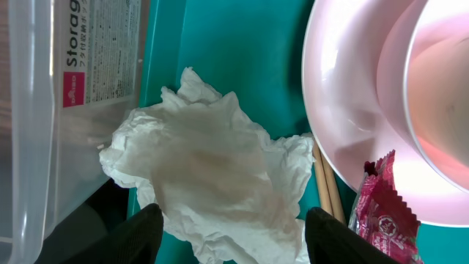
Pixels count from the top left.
Horizontal alignment with the pink plate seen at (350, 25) requires moving which way, left or right? Return JSON.
Answer: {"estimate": "right"}
Would you say the end effector should go up or down, in its camera view, to point directly at the pink plate? Return JSON.
Answer: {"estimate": "up"}
What's the sideways correction so the jaws line up with the tissue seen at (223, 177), in cm? Return JSON. Count right as positive.
Answer: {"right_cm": -0.5}
How far is the red snack wrapper laterally from where the fingertips are, in cm? Return JSON. Positive means right.
Answer: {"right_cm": 7.1}
